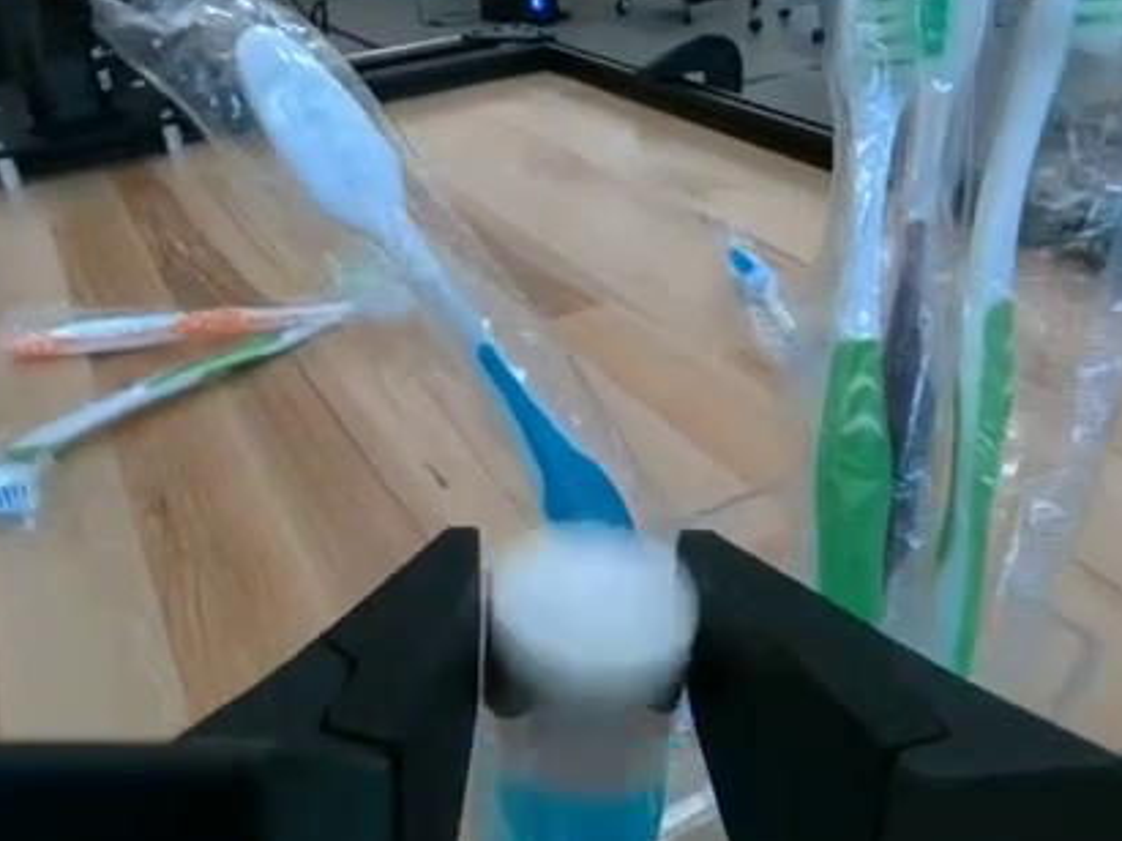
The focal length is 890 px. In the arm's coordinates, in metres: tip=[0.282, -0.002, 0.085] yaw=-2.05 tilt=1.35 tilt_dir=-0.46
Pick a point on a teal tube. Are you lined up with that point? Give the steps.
Teal tube: at (571, 793)
Where the gripper would land if lowered vertically: (580, 563)
Gap right in the picture ≈ -0.003 m
Gap up in the picture ≈ -0.024 m
Picture right, in the arm's axes = (cos(yaw), sin(yaw)) = (cos(-2.05), sin(-2.05)) = (-0.461, -0.887)
Picture up, in the arm's axes = (-sin(yaw), cos(yaw)) = (0.887, -0.461)
Move = gap right × picture right + gap up × picture up = -0.003 × (-0.461, -0.887) + (-0.024) × (0.887, -0.461) = (-0.020, 0.014) m
Goal = tip + move = (0.282, -0.002) + (-0.020, 0.014) = (0.262, 0.012) m
Distance to move = √((-0.020)² + 0.014²) = 0.024 m
Lined up (within 0.02 m)? 0.024 ≥ 0.02, so no
